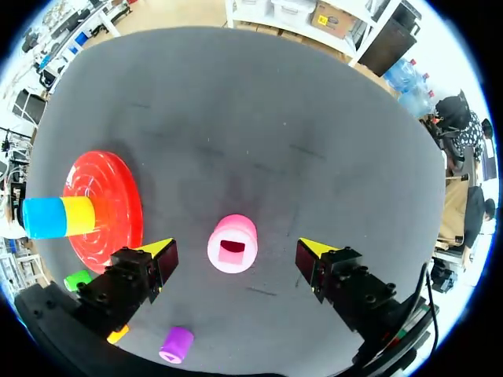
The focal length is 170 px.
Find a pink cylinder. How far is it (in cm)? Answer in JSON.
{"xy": [233, 247], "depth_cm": 10.7}
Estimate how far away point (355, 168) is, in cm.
15.9
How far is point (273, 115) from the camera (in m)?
0.165
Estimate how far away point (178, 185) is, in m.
0.163
